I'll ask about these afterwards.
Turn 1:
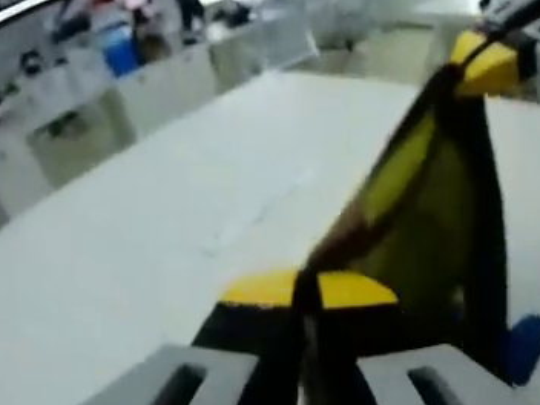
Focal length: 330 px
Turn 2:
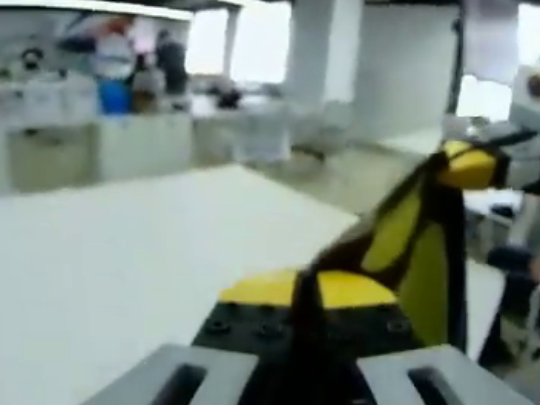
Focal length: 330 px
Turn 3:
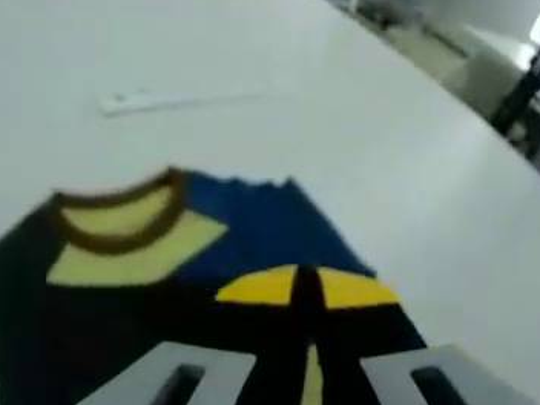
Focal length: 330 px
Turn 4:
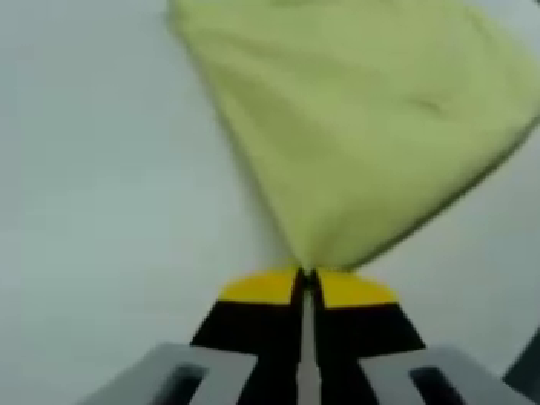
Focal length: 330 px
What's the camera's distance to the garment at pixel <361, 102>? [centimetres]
19
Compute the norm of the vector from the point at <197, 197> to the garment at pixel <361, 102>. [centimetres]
12
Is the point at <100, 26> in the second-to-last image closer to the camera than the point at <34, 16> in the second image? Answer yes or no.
Yes.
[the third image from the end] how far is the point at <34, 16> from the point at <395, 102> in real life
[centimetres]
638
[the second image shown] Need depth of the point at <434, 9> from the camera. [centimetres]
386
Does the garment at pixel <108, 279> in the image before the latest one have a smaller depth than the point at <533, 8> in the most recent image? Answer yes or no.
Yes.
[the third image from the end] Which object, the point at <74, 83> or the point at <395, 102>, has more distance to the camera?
point at <395, 102>
